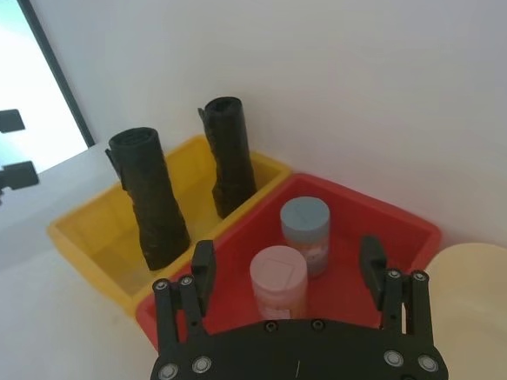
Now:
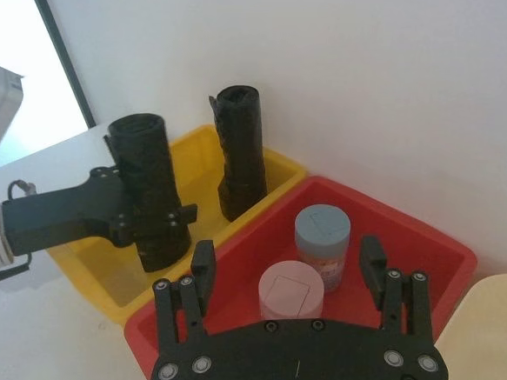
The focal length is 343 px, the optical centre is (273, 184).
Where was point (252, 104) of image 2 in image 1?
[236, 113]
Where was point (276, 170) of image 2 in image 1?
[262, 171]
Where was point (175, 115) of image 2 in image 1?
[167, 128]
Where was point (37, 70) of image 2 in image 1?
[37, 95]
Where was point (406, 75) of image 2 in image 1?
[365, 78]
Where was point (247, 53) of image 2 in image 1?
[229, 67]
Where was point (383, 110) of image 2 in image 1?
[349, 110]
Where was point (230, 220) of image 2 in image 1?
[223, 217]
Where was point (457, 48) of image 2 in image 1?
[402, 53]
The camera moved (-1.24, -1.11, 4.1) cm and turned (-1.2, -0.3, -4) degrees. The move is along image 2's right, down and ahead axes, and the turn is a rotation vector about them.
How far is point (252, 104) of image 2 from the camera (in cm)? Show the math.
In image 1: (236, 113)
Lens distortion: small
Without the rotation = (236, 113) rotated by (1.2, 0.3, 4) degrees = (243, 103)
Shift in x = 243 - 252 = -9 px, too small to triangulate
Depth by eye ~ 32.5 cm
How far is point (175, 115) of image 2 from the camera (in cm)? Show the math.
In image 1: (167, 128)
Lens distortion: small
Without the rotation = (167, 128) rotated by (1.2, 0.3, 4) degrees = (173, 113)
Shift in x = 173 - 175 = -2 px, too small to triangulate
Depth by eye ~ 54.7 cm
